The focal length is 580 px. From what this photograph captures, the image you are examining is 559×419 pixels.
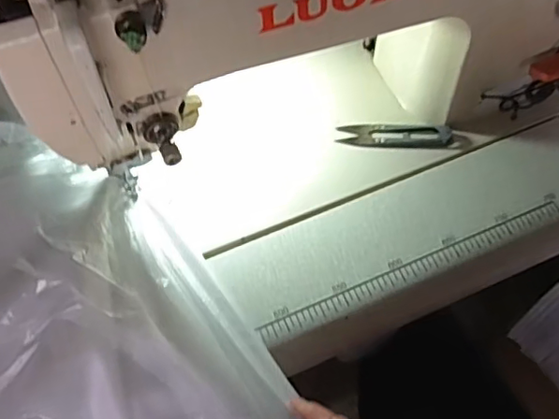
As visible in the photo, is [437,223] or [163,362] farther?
[437,223]

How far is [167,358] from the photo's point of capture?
1.304 ft

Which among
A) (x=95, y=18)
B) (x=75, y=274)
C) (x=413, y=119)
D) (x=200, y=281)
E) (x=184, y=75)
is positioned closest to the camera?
(x=95, y=18)

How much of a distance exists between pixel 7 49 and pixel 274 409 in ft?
0.933

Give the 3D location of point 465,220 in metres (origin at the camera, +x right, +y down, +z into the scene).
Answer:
(0.159, 0.009, 0.491)

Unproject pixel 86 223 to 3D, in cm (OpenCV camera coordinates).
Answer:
(-14.9, 1.1, 44.7)

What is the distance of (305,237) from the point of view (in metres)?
0.485

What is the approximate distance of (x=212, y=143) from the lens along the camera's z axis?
54.3 cm

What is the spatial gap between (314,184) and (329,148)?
0.043 meters

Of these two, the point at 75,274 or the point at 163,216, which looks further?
the point at 163,216

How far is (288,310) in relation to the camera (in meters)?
0.454

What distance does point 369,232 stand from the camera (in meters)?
0.487

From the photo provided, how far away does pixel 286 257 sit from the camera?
477 mm

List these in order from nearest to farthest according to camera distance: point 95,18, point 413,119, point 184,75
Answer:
point 95,18, point 184,75, point 413,119

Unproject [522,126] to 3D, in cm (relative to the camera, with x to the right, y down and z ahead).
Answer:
(22.7, -7.8, 54.0)

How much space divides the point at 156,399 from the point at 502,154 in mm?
366

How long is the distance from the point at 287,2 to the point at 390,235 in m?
0.220

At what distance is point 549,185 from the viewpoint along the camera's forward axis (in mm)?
511

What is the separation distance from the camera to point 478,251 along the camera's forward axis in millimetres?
479

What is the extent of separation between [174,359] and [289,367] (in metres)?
0.087

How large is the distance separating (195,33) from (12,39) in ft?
0.325

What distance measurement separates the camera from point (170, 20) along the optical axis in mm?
328
